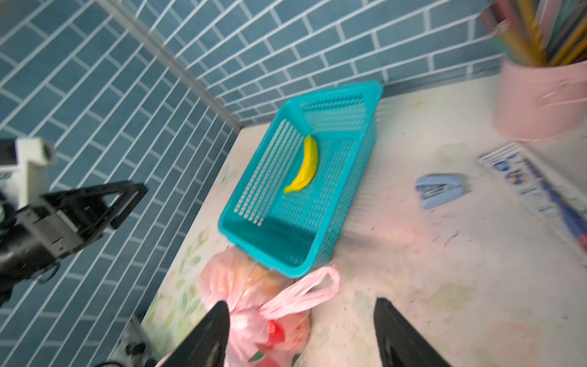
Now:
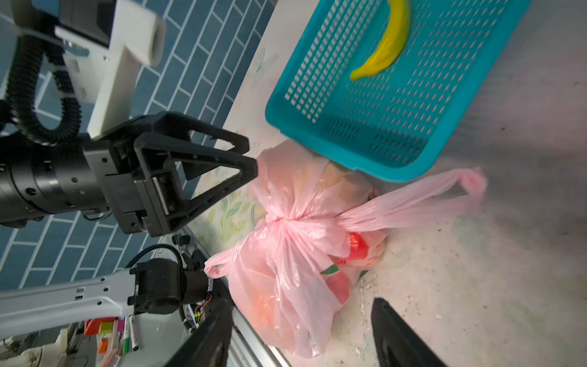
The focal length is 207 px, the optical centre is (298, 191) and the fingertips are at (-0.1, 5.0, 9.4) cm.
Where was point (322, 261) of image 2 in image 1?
[249, 349]
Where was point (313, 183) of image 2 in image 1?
[242, 282]
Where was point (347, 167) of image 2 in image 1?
[267, 267]
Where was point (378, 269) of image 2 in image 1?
[307, 351]
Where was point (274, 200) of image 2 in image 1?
[213, 299]
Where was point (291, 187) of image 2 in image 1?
[226, 287]
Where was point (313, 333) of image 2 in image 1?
out of view
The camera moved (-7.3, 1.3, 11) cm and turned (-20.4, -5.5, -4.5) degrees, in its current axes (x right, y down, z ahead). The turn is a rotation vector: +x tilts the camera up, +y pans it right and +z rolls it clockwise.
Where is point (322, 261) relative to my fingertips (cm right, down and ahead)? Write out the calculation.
Match in image 1: (249, 349)
Lens distortion: small
Corrected for the turn = (249, 349) rotated by (20.4, 5.5, 4.5) degrees = (269, 250)
Parallax in x = 269 - 322 = -53 px
Pixels from centre = 269 - 298 = -29 px
Depth = (focal length × move right - pixels from centre × move ahead) / parallax = (207 × (-7.3) - (-29) × 11) / (-53) = (-1511.1 - (-319)) / (-53) = -1192.1 / (-53) = 22.5 cm
Right of the camera ≈ 2.5 cm
Down from the camera ≈ 7.0 cm
From the fingertips = (right, down, depth) - fingertips = (2.5, 7.0, 22.5) - (-0.1, 5.0, 9.4) = (2.6, 2.0, 13.1) cm
Between the fingers? no
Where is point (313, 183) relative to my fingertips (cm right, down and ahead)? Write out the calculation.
Match in image 1: (242, 282)
Lens distortion: small
Corrected for the turn = (242, 282) rotated by (20.4, 5.5, 4.5) degrees = (263, 199)
Parallax in x = 263 - 313 = -50 px
Pixels from centre = 263 - 298 = -35 px
Depth = (focal length × move right - pixels from centre × move ahead) / parallax = (207 × (-7.3) - (-35) × 11) / (-50) = (-1511.1 - (-385)) / (-50) = -1126.1 / (-50) = 22.5 cm
Right of the camera = (x - centre x) × depth / focal length = (313 - 298) × 22.5 / 207 = 1.6 cm
Down from the camera = (y - centre y) × depth / focal length = (183 - 191) × 22.5 / 207 = -0.9 cm
From the fingertips = (right, down, depth) - fingertips = (1.6, -0.9, 22.5) - (-0.1, 5.0, 9.4) = (1.7, -5.9, 13.1) cm
Between the fingers? no
